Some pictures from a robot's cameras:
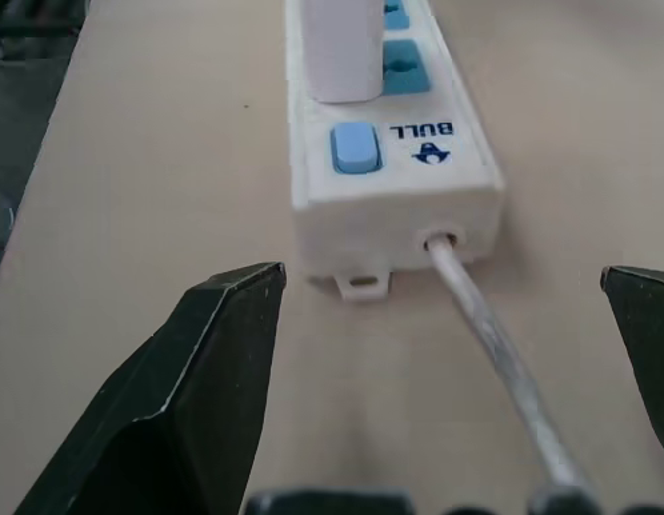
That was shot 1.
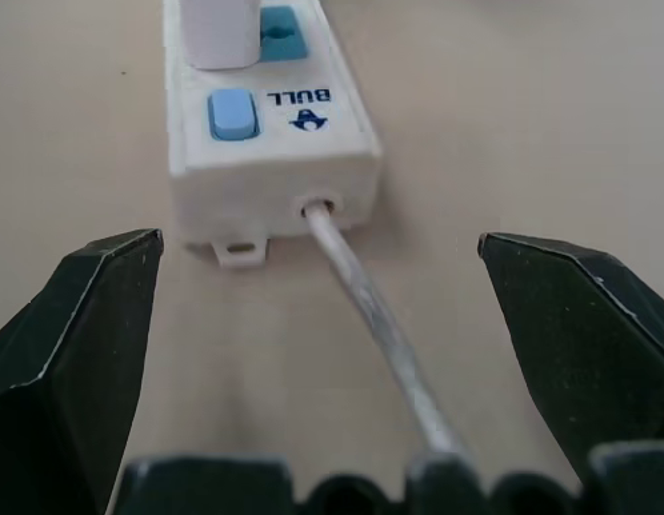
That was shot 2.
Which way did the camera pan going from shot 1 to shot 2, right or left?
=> right
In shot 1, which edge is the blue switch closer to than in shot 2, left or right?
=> right
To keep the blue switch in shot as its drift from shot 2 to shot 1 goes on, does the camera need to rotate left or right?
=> right
